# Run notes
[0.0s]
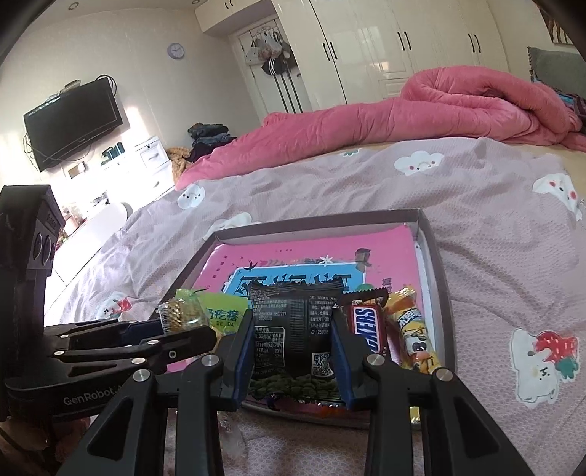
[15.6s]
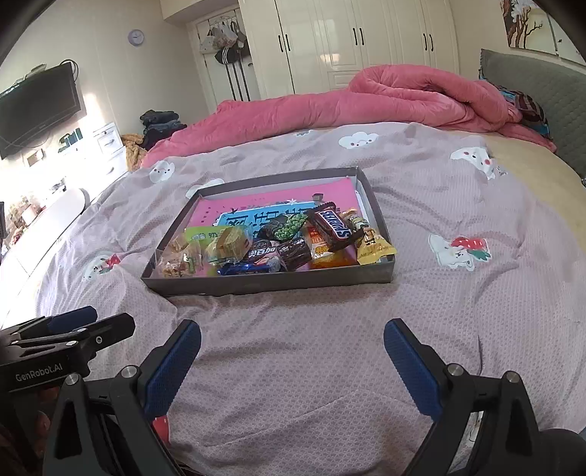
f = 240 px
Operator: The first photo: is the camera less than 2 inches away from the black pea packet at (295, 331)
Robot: no
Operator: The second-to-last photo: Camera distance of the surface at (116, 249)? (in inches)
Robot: 18.5
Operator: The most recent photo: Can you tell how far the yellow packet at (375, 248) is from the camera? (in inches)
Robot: 8.6
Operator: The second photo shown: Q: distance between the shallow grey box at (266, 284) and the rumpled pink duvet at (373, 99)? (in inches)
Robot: 30.2
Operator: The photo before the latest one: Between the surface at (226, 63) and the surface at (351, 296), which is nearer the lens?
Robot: surface at (351, 296)
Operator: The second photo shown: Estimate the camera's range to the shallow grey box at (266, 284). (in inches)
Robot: 9.2
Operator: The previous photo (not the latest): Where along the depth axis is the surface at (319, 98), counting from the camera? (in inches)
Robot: 89.1
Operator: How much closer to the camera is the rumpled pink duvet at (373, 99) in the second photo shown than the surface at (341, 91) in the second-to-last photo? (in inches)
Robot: 56.9
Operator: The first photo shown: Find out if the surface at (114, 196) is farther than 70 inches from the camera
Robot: no
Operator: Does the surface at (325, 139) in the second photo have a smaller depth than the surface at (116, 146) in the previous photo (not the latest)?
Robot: yes
